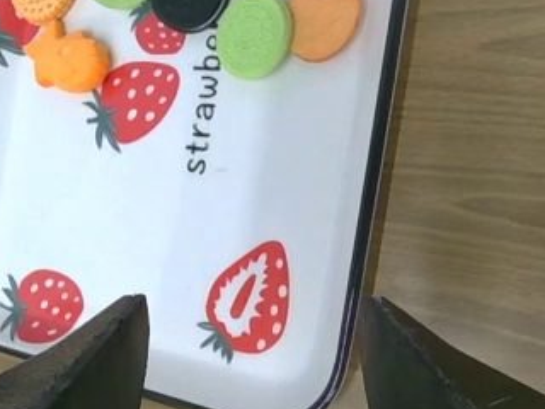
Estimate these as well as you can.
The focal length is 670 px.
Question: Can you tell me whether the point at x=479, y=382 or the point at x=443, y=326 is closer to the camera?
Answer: The nearer one is the point at x=479, y=382.

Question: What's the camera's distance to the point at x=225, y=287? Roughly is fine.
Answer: The point at x=225, y=287 sits about 0.35 m away.

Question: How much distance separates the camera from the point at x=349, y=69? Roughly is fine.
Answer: Somewhere near 0.33 m.

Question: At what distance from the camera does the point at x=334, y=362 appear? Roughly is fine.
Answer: 0.31 m from the camera.

